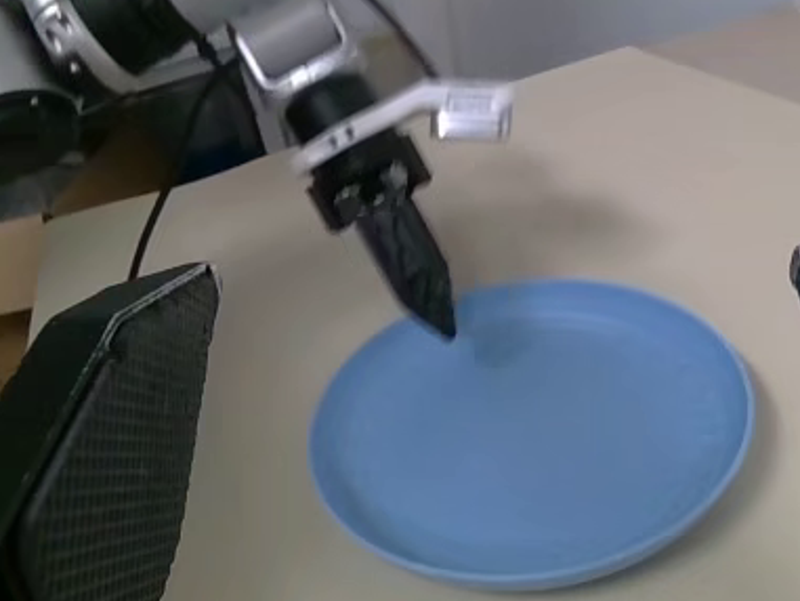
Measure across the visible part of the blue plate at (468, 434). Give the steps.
Real size ≈ 18.1 cm
Opposite edges: (309, 434), (750, 434)
Apparent size = 750 - 309 = 441 px
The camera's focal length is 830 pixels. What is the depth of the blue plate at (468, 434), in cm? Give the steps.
Depth = focal length * real size / apparent size = 830 * 18.1 / 441 = 34.1 cm
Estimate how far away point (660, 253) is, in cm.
47.8
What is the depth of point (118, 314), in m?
0.08
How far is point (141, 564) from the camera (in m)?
0.07
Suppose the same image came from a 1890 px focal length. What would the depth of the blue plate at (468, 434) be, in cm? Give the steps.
Depth = focal length * real size / apparent size = 1890 * 18.1 / 441 = 77.6 cm
